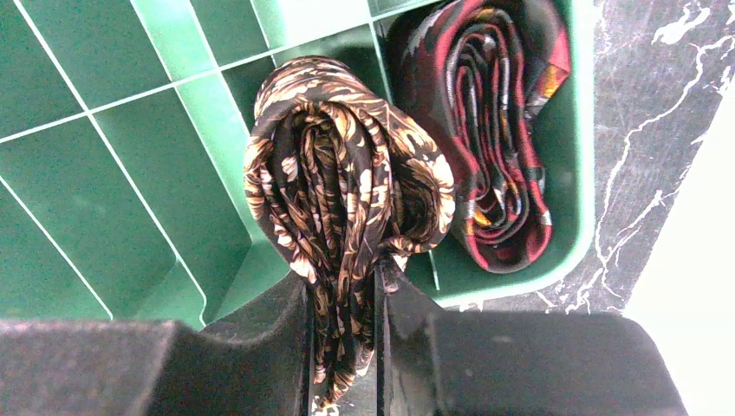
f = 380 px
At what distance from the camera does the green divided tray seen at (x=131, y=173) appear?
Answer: Roughly 16.3 cm.
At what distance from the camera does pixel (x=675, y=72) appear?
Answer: Roughly 19.2 cm.
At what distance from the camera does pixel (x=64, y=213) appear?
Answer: Roughly 18.9 cm.
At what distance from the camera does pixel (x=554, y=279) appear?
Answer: Roughly 15.7 cm.
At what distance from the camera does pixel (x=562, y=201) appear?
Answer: Roughly 15.1 cm.
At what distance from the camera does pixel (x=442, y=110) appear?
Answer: Roughly 12.5 cm.
